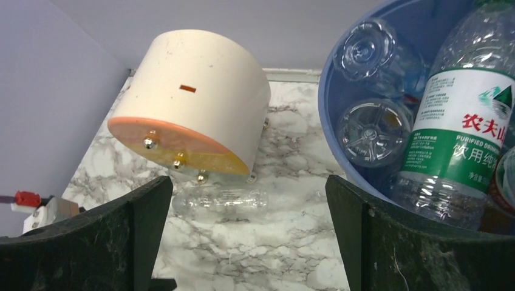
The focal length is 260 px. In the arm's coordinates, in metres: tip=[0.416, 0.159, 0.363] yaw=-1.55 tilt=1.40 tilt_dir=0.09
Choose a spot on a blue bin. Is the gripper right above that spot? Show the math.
Blue bin: pixel (422, 19)
Where the gripper would land: (324, 254)
Error right in the picture: about 0.158 m
Error up in the picture: about 0.191 m
Picture right, in the arm's axes = (cos(yaw), sin(yaw)) = (cos(-1.55), sin(-1.55)) = (0.021, -1.000)
Picture up, in the arm's axes = (-sin(yaw), cos(yaw)) = (1.000, 0.021)
Move = error right * picture right + error up * picture up = 0.158 * (0.021, -1.000) + 0.191 * (1.000, 0.021) = (0.194, -0.154) m
New position = tip + move = (0.416, 0.159) + (0.194, -0.154) = (0.610, 0.005) m
Length of the move = sqrt(0.194^2 + (-0.154)^2) = 0.248 m
Lined up (within 0.02 m)? 0.248 >= 0.02, so no
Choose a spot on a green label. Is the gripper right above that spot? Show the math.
Green label: pixel (451, 154)
Where the gripper would land: (324, 254)
Error right in the picture: about 0.130 m
Error up in the picture: about 0.030 m
Picture right, in the arm's axes = (cos(yaw), sin(yaw)) = (cos(-1.55), sin(-1.55)) = (0.021, -1.000)
Picture up, in the arm's axes = (-sin(yaw), cos(yaw)) = (1.000, 0.021)
Move = error right * picture right + error up * picture up = 0.130 * (0.021, -1.000) + 0.030 * (1.000, 0.021) = (0.033, -0.129) m
New position = tip + move = (0.416, 0.159) + (0.033, -0.129) = (0.449, 0.030) m
Length of the move = sqrt(0.033^2 + (-0.129)^2) = 0.133 m
Lined up (within 0.02 m)? 0.133 >= 0.02, so no
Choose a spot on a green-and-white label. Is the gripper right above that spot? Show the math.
Green-and-white label: pixel (457, 139)
Where the gripper would land: (324, 254)
Error right in the picture: about 0.136 m
Error up in the picture: about 0.041 m
Picture right, in the arm's axes = (cos(yaw), sin(yaw)) = (cos(-1.55), sin(-1.55)) = (0.021, -1.000)
Picture up, in the arm's axes = (-sin(yaw), cos(yaw)) = (1.000, 0.021)
Move = error right * picture right + error up * picture up = 0.136 * (0.021, -1.000) + 0.041 * (1.000, 0.021) = (0.044, -0.135) m
New position = tip + move = (0.416, 0.159) + (0.044, -0.135) = (0.460, 0.024) m
Length of the move = sqrt(0.044^2 + (-0.135)^2) = 0.142 m
Lined up (within 0.02 m)? 0.142 >= 0.02, so no
